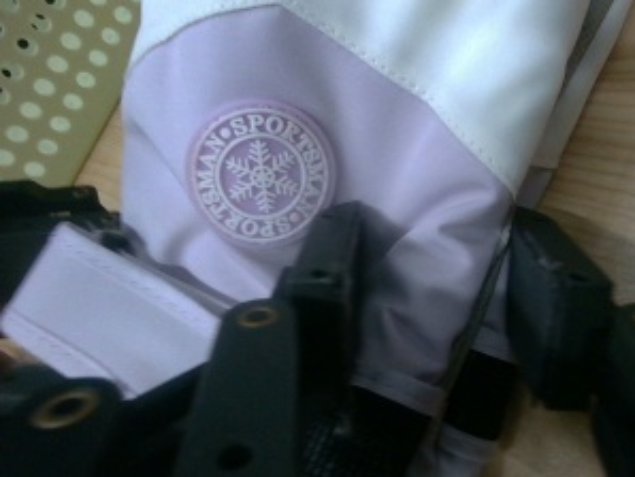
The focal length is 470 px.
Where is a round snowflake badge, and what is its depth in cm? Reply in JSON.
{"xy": [263, 158], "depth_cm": 9.4}
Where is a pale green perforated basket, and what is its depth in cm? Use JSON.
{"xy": [33, 43], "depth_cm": 24.6}
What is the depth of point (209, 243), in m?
0.10
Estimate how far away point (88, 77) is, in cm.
27.0
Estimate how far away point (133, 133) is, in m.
0.10
